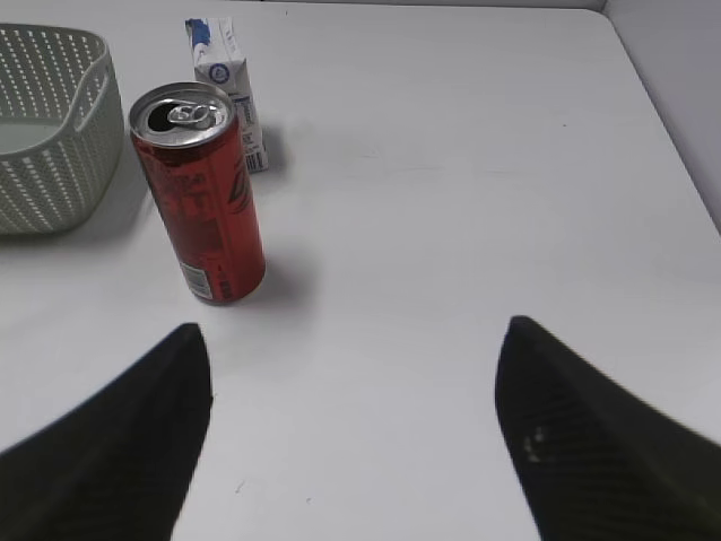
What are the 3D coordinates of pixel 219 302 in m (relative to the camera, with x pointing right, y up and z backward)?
(-0.093, -0.021, -0.369)

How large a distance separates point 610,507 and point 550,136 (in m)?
0.46

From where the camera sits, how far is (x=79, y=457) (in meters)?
0.07

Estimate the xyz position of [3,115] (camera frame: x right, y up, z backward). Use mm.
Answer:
(-305, 133, -476)

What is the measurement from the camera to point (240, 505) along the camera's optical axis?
11.80 inches

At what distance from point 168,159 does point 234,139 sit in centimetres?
3.4

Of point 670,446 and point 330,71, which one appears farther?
point 330,71

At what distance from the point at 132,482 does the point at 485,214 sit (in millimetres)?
378

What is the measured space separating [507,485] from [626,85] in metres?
0.41

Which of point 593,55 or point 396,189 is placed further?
point 593,55

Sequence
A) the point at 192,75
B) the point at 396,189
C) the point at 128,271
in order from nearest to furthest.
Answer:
1. the point at 128,271
2. the point at 396,189
3. the point at 192,75

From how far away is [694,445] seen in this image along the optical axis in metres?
0.07

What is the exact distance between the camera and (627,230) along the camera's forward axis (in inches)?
16.57

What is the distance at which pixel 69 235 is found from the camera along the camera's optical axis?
0.41m

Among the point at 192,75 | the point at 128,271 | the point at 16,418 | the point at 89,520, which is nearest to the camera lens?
the point at 89,520

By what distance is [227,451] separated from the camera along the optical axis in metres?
0.32

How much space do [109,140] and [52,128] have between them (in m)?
0.10

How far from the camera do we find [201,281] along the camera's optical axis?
13.78 inches

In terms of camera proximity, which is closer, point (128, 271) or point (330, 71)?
point (128, 271)

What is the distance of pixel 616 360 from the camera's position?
0.35 m

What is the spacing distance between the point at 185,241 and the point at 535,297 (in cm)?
23.1

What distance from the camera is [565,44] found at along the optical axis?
0.58m

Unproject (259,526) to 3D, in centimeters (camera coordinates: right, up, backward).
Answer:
(-5.2, -13.2, -29.4)
